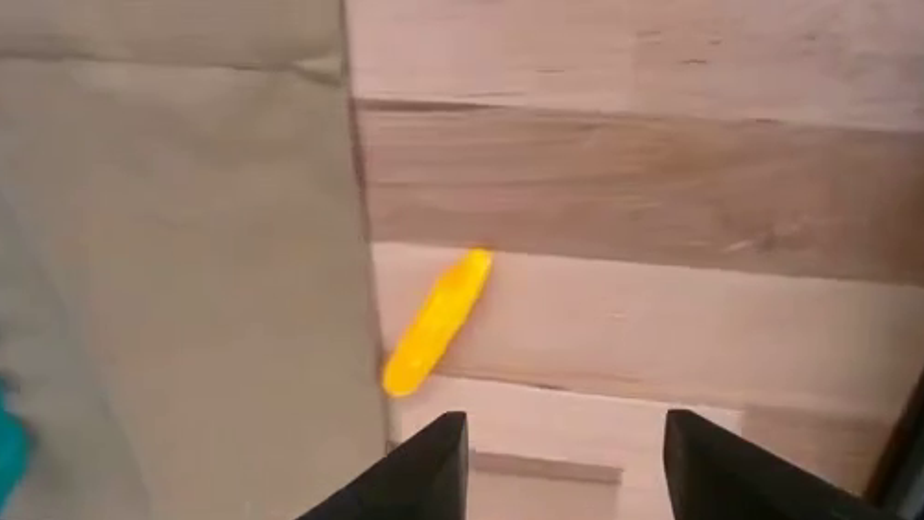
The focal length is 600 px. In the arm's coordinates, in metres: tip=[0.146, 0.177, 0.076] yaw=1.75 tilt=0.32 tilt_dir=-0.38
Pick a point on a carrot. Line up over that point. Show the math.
Carrot: pixel (436, 323)
Where the gripper would land: (601, 220)
Offset right in the picture ≈ -0.050 m
Offset up in the picture ≈ -0.035 m
Picture right, in the arm's axes = (cos(yaw), sin(yaw)) = (cos(1.75), sin(1.75)) = (-0.178, 0.984)
Picture up, in the arm's axes = (-sin(yaw), cos(yaw)) = (-0.984, -0.178)
Move = offset right * picture right + offset up * picture up = -0.050 * (-0.178, 0.984) + (-0.035) * (-0.984, -0.178) = (0.043, -0.043) m
Target = tip + move = (0.146, 0.177) + (0.043, -0.043) = (0.189, 0.134) m
Length of the move = sqrt(0.043^2 + (-0.043)^2) = 0.061 m
Lined up to begin with (within 0.02 m)? 0.061 >= 0.02, so no
